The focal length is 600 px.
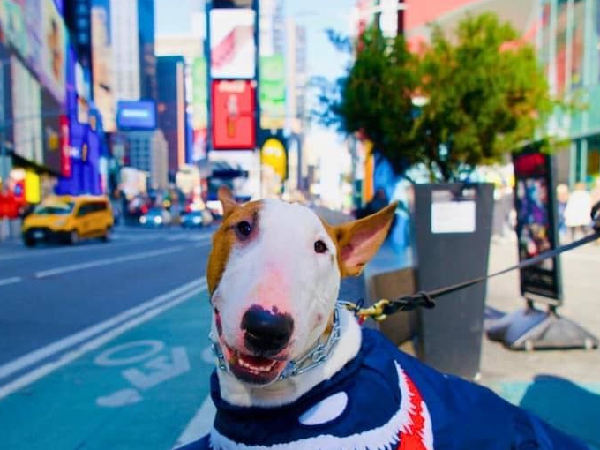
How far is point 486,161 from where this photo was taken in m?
5.74

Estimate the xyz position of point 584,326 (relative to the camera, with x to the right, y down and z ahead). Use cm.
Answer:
(304, 108, 649)

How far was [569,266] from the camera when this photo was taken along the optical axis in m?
12.9

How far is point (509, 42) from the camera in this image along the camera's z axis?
224 inches

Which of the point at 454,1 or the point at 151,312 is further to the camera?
the point at 454,1

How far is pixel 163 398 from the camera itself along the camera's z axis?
4129 mm

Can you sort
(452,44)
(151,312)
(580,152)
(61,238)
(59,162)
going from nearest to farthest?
(452,44), (151,312), (61,238), (580,152), (59,162)

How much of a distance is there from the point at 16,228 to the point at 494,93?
30.4 m

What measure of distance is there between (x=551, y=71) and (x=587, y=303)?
2435 centimetres

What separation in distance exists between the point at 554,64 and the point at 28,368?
2929 cm

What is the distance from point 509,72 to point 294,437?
4.54 meters

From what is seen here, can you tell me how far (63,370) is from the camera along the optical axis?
188 inches

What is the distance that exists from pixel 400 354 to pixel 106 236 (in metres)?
26.3

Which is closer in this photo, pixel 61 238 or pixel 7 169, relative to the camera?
pixel 61 238

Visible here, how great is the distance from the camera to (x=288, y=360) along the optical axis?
1.52 m

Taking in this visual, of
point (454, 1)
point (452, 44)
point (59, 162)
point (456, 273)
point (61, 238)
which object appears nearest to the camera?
point (456, 273)

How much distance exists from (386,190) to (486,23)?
34.4ft

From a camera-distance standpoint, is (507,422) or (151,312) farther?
(151,312)

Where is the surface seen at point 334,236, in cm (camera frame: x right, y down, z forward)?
(11, 4, 192)

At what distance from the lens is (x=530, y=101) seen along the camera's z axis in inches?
214

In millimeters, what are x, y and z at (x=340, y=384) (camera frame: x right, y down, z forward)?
(109, 435, 1635)

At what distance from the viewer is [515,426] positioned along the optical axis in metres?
1.81

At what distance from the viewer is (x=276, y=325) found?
4.71ft
